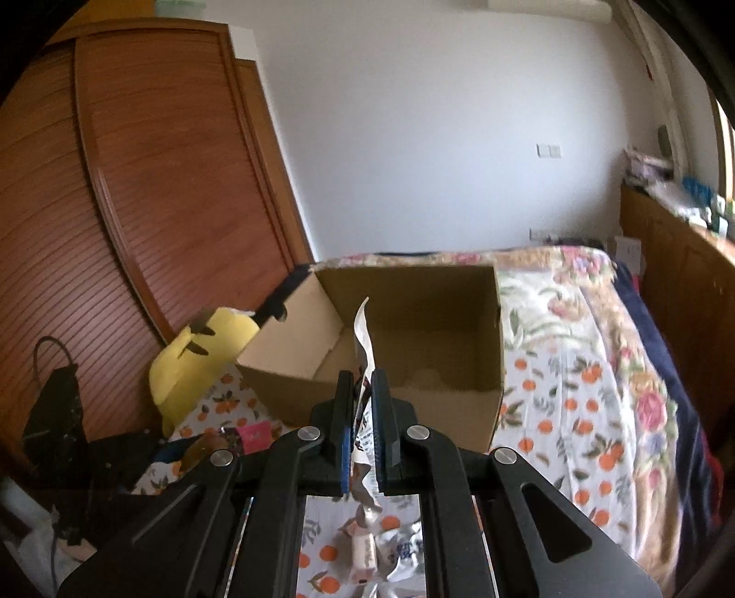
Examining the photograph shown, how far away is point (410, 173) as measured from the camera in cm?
180.0

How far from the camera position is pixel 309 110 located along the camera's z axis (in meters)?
1.728

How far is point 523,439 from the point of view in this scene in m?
0.269

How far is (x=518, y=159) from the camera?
1464 mm

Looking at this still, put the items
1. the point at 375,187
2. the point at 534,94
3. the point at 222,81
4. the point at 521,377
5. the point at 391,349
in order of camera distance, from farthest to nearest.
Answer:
the point at 375,187, the point at 534,94, the point at 222,81, the point at 391,349, the point at 521,377

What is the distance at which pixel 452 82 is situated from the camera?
1319 millimetres

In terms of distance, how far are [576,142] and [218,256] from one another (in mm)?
2143

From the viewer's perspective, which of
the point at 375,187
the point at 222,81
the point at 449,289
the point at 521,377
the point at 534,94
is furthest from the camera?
the point at 375,187

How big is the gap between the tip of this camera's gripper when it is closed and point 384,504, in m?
0.218

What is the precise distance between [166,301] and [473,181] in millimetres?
1857

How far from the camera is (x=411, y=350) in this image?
452mm

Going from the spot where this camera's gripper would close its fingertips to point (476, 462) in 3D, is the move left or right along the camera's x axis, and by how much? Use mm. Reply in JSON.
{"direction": "right", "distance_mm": 31}

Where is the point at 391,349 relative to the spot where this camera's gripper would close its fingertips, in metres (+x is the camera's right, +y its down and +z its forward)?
(0.051, 0.037, 0.336)

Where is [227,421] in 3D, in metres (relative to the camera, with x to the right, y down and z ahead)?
(-0.217, 0.189, 0.398)

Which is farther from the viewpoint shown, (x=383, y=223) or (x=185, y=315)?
(x=383, y=223)

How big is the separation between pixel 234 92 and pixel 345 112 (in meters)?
1.022

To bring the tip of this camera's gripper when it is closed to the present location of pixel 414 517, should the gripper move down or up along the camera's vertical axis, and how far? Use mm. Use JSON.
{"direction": "down", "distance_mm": 186}

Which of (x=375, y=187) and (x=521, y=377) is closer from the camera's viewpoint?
(x=521, y=377)

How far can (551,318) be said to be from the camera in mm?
768

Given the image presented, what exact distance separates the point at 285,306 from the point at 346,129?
1.827m

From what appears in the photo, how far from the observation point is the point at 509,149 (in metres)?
1.449

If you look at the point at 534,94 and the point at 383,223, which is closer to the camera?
the point at 534,94

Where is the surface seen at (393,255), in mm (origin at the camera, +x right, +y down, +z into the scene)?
(168, -250, 1401)

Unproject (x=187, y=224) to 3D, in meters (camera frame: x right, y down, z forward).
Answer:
(-0.576, -0.269, 0.790)

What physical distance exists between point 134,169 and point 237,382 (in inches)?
28.04

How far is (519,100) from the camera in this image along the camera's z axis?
4.012 ft

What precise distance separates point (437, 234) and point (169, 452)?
206.6cm
